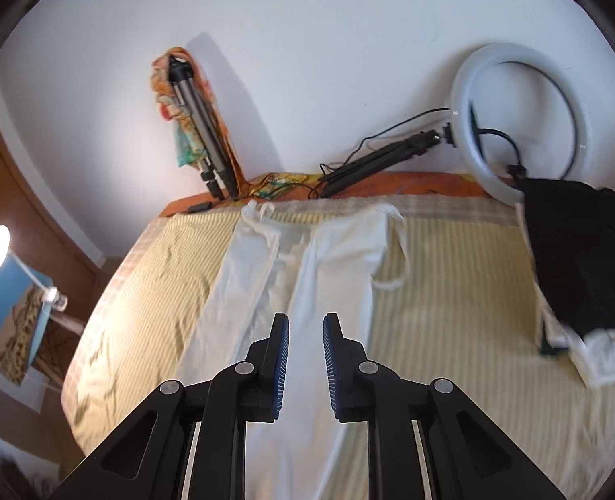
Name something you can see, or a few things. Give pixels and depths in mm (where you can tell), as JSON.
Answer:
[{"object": "white garment", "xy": [270, 296], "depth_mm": 291}, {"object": "striped bed", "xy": [451, 279], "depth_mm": 240}, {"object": "ring light", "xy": [467, 87]}]

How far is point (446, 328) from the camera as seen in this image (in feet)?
0.682

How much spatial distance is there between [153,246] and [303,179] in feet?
1.199

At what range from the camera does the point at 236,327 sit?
27.3 cm

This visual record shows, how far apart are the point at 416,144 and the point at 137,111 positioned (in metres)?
0.600

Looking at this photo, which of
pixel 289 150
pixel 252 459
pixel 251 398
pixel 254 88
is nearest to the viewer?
pixel 251 398

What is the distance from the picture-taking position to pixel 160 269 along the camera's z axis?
16.19 inches

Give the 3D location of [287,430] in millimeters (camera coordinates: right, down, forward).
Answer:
(-18, 168, 185)

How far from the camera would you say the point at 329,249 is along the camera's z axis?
302 millimetres

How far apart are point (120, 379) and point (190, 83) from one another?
1.645 ft

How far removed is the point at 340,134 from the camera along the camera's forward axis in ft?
1.262

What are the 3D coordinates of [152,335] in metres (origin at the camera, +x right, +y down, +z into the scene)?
(-0.241, 0.130, 0.311)

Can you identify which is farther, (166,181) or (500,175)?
(166,181)

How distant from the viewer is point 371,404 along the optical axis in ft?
0.199

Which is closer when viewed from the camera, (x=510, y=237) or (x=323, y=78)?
(x=510, y=237)

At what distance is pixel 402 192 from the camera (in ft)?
1.191

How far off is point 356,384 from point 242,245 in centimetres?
29.9

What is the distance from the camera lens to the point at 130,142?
497mm
